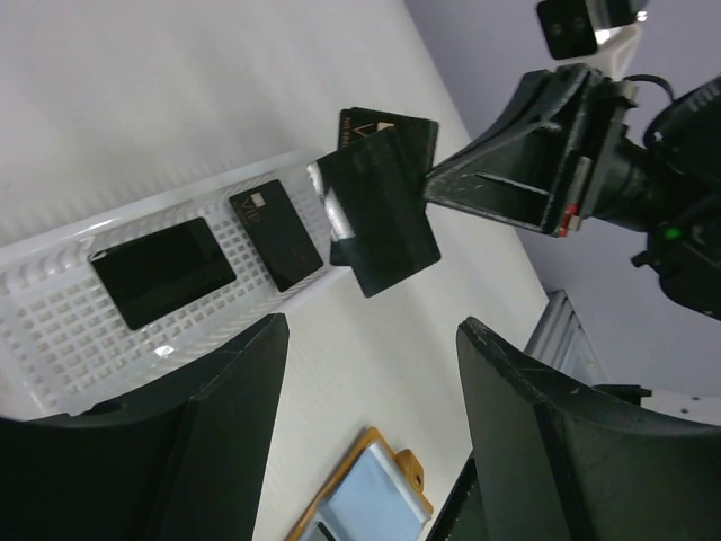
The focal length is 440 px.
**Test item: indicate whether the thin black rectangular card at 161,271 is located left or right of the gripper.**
left

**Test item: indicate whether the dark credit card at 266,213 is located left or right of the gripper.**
left

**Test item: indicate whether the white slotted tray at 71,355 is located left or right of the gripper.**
left

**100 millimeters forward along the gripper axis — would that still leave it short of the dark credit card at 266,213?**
yes

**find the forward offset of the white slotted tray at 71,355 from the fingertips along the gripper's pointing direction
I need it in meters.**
0.041 meters

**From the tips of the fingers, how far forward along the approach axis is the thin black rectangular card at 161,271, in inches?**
4.2 inches

